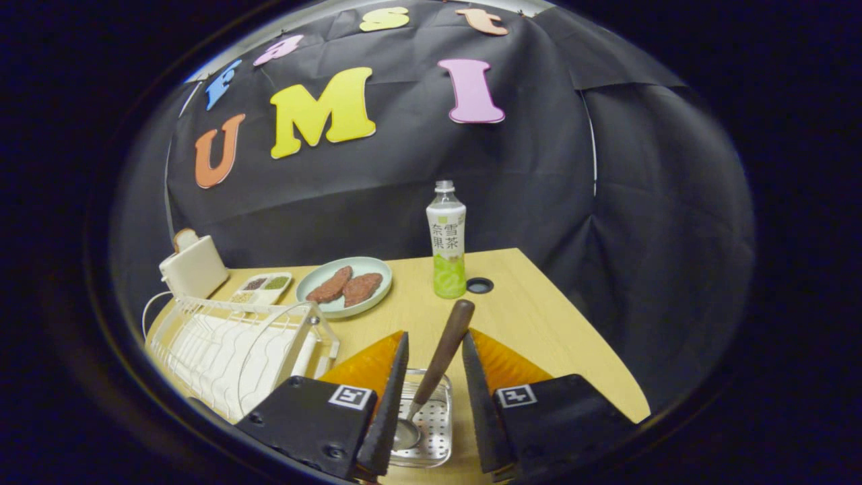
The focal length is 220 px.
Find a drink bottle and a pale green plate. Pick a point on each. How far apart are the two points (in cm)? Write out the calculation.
Drink bottle: at (446, 242), depth ~ 32.2 cm
Pale green plate: at (339, 311), depth ~ 30.4 cm
Difference in the image plane ~ 20.8 cm
Depth difference = 32.2 - 30.4 = 1.8 cm
Distance = sqrt(difference in the image plane**2 + depth difference**2) = sqrt(20.8**2 + 1.8**2) = 20.9 cm
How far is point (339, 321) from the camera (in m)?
0.316
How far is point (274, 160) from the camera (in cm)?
46.8
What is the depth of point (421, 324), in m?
0.311
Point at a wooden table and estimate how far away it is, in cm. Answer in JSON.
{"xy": [539, 323], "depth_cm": 28.1}
